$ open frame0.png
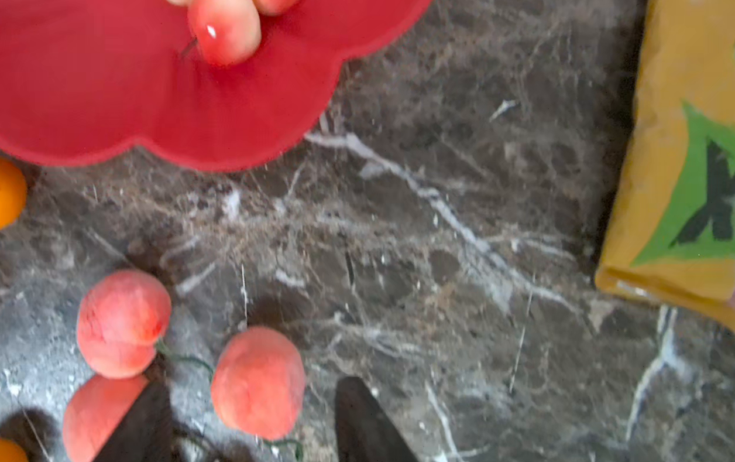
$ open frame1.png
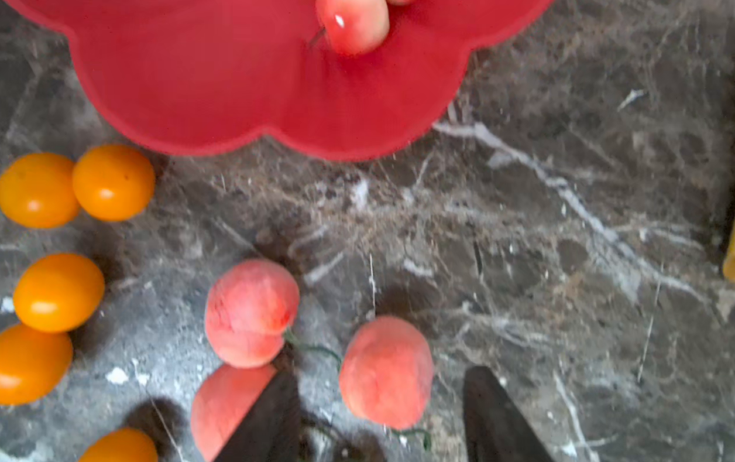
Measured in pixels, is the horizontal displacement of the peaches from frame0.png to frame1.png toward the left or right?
Right.
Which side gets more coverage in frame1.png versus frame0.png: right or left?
Left.
